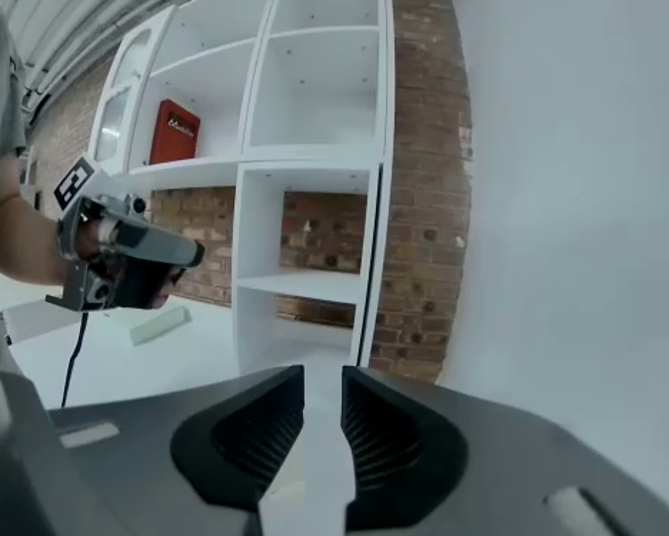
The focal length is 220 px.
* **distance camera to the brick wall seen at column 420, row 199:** 645 millimeters
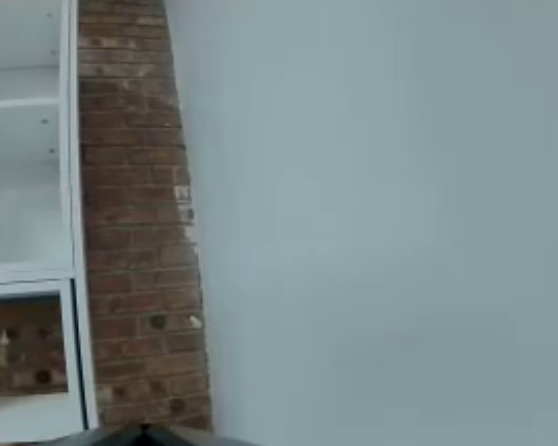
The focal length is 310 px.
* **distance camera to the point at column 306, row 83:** 453 millimeters
